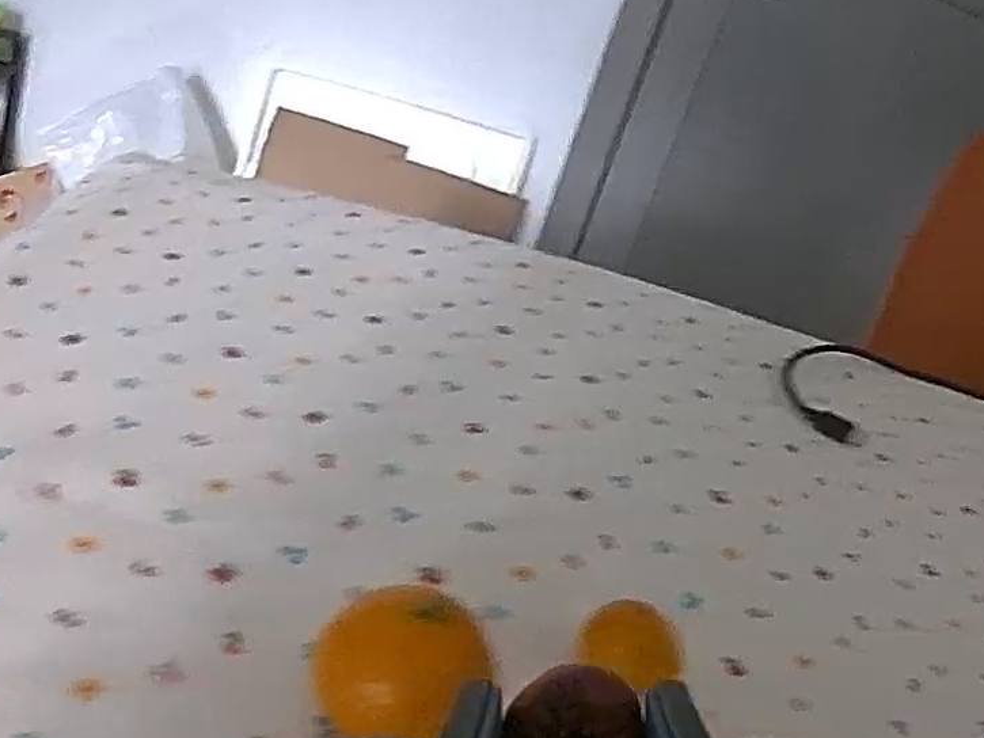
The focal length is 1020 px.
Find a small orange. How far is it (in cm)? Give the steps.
Position in the image: (625, 639)
Edges: (587, 618), (682, 669)
Span in the image = √((682 − 587)² + (669 − 618)²) = 108 px
Real span ≈ 2.8 cm
Distance = focal length × real span ÷ span in the image = 1020 × 2.8 ÷ 108 = 26.4 cm
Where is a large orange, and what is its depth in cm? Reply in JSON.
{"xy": [398, 651], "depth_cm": 20.2}
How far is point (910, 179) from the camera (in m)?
1.676
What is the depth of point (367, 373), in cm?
35.7
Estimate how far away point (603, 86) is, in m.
1.591
